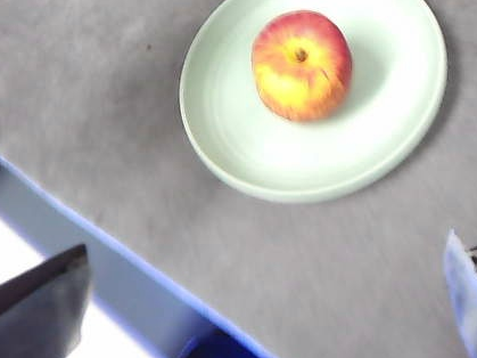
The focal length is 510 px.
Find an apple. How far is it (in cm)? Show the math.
Location: (301, 53)
Opposite edges: (301, 10), (301, 120)
Apparent span = 120 − 10 = 110 px
True span ≈ 7.3 cm
Distance from the camera = focal length × true span / apparent span = 510 × 7.3 / 110 = 33.8 cm
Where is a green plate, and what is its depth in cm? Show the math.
Location: (270, 156)
Opposite edges: (181, 80), (445, 80)
Apparent span = 445 − 181 = 264 px
True span ≈ 19.8 cm
Distance from the camera = focal length × true span / apparent span = 510 × 19.8 / 264 = 38.2 cm
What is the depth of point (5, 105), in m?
0.48
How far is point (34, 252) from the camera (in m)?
0.41
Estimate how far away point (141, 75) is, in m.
0.45
